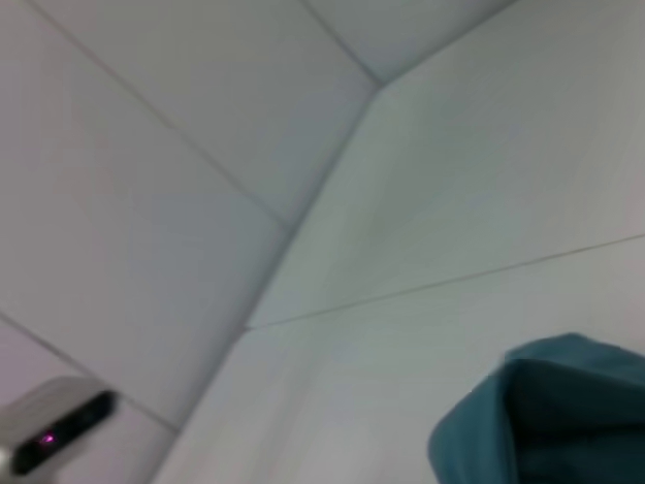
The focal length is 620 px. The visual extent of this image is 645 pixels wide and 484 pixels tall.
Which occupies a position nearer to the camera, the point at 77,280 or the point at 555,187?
the point at 555,187

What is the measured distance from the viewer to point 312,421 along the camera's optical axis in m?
0.643

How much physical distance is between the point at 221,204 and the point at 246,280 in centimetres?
12.9

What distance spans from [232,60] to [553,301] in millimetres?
775

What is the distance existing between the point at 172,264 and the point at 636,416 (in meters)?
0.724

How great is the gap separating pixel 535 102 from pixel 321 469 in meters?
0.463

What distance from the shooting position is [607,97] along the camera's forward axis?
612 millimetres

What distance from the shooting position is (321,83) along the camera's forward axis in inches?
46.54

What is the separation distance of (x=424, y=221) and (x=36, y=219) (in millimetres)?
517

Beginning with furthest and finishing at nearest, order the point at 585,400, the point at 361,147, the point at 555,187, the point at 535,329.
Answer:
the point at 361,147
the point at 555,187
the point at 535,329
the point at 585,400

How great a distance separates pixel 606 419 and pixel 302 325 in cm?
48.8

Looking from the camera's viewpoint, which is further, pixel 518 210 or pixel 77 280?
pixel 77 280

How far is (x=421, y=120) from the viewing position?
962 millimetres

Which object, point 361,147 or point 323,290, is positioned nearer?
point 323,290

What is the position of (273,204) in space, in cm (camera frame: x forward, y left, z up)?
(108.1, 8.4, 6.4)

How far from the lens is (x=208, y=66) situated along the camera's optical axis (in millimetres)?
1057

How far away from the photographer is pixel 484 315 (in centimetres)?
53.7

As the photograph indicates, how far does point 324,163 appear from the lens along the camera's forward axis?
1.156m

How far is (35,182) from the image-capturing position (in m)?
0.863

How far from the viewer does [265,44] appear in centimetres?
112.8

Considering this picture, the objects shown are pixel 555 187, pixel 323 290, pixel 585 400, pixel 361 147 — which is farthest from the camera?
pixel 361 147

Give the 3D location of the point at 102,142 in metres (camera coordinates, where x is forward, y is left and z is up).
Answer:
(0.924, 0.321, 0.145)

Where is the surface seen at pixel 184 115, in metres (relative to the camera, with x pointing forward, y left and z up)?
(1.014, 0.222, 0.204)
